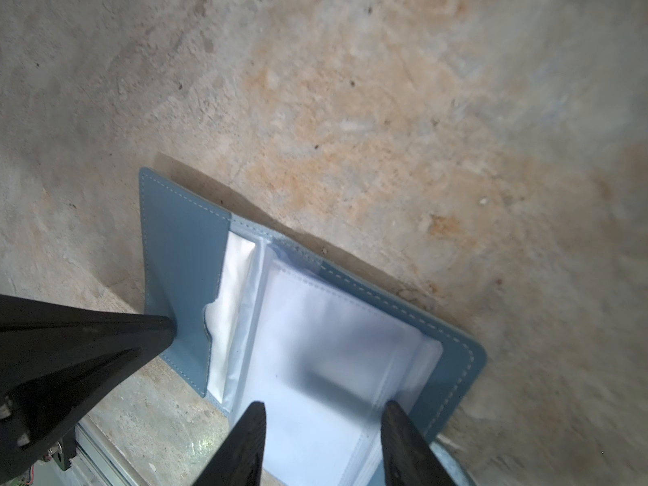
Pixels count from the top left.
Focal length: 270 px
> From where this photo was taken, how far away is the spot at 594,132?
It's roughly 6.8 cm from the lens.
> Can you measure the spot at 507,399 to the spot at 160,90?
Roughly 18.0 cm in a straight line.
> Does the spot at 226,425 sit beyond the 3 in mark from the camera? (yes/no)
yes
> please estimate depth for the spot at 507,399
8.3 cm, roughly.
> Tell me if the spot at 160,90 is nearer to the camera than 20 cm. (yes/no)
yes
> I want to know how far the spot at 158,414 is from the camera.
Roughly 18.0 cm.
